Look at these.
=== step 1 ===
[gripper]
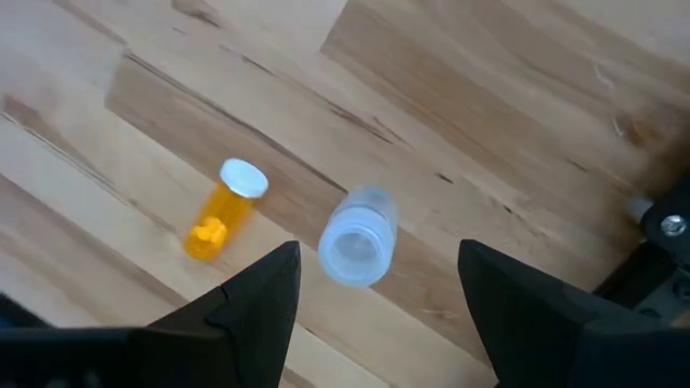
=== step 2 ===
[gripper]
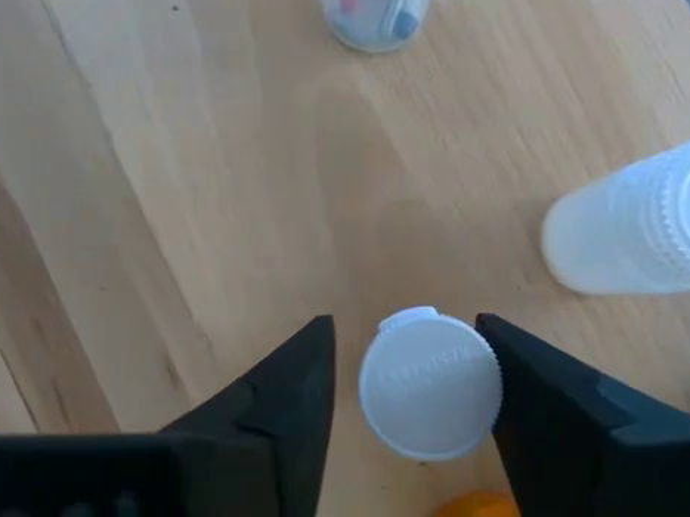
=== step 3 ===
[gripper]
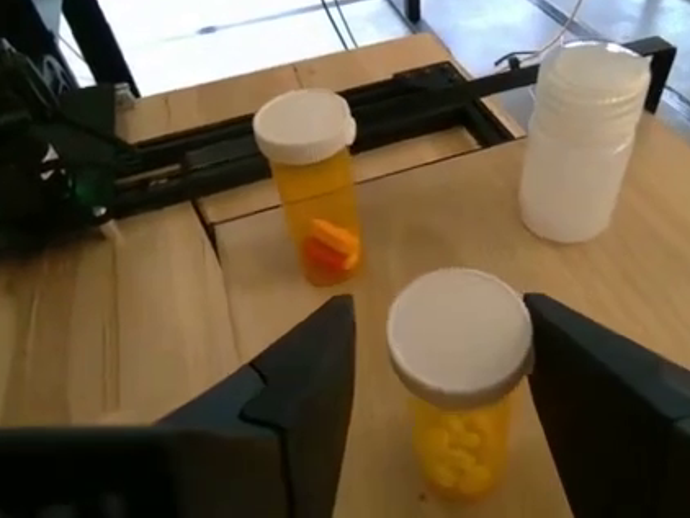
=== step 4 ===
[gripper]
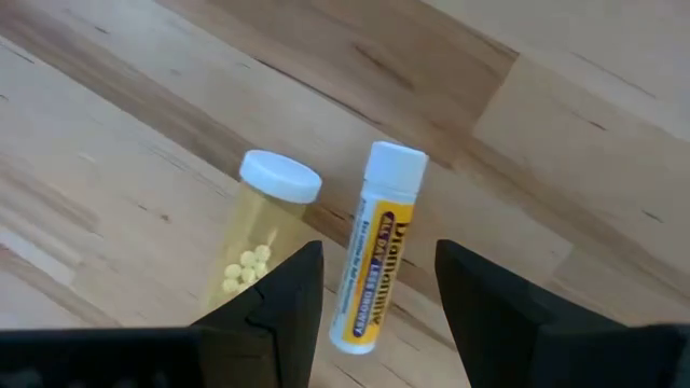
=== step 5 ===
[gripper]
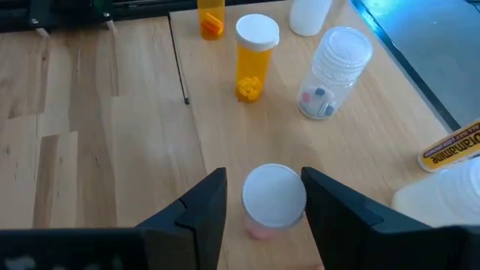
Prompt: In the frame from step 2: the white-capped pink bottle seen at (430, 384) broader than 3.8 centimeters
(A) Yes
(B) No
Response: B

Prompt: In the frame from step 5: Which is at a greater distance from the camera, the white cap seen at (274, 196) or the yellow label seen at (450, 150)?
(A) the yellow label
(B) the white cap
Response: A

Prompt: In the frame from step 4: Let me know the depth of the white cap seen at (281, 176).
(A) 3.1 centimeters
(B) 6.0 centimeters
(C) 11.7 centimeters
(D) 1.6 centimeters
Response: C

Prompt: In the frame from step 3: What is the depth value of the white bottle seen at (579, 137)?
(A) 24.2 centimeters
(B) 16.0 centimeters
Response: B

